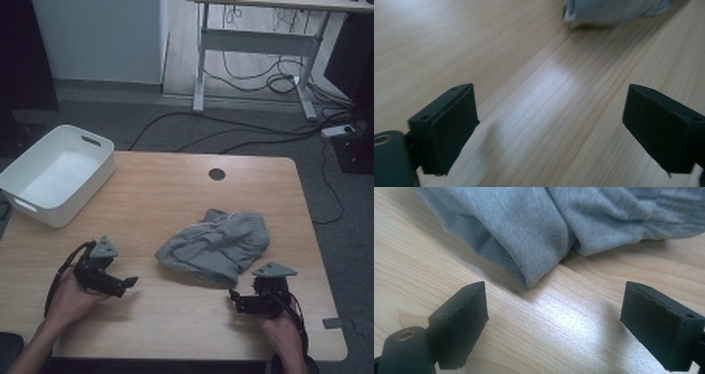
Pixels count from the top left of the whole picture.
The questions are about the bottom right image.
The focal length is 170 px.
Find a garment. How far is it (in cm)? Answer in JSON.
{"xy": [538, 222], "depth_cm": 10.0}
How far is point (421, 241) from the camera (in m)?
0.139
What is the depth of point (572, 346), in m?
0.100
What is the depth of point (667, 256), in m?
0.127
